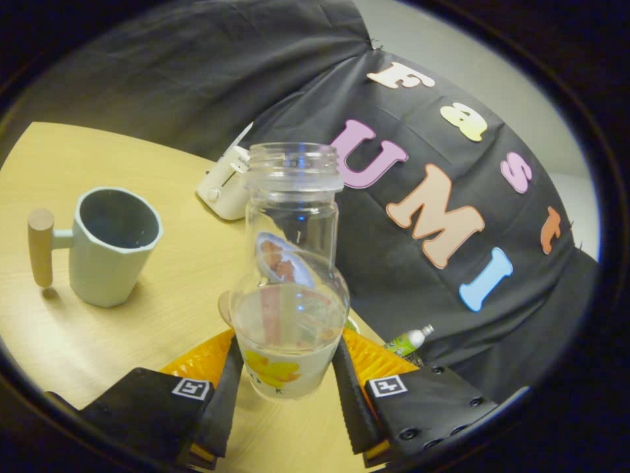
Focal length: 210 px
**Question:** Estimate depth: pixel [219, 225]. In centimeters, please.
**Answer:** About 45.4 centimeters

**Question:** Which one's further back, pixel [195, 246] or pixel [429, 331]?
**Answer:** Pixel [429, 331]

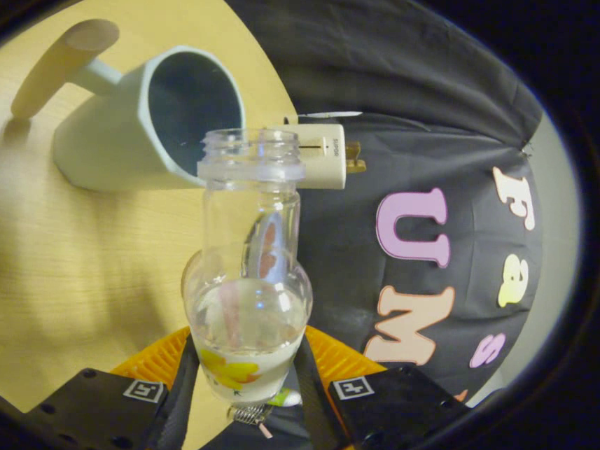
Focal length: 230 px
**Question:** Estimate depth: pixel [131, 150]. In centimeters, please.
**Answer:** About 6.0 centimeters

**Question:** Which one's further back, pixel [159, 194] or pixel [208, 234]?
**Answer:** Pixel [159, 194]

